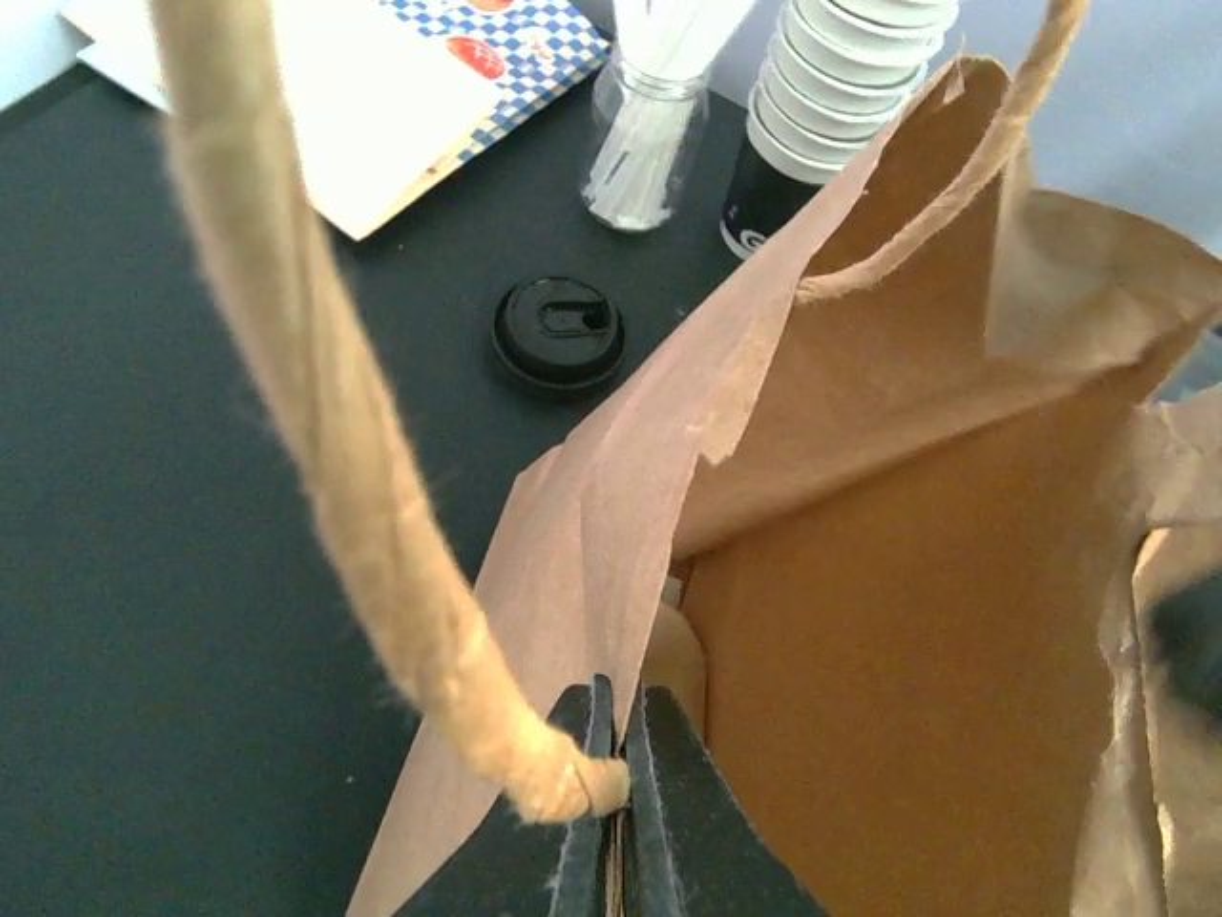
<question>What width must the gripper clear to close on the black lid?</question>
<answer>approximately 3.2 inches</answer>
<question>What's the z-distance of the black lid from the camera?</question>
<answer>approximately 18.3 inches</answer>
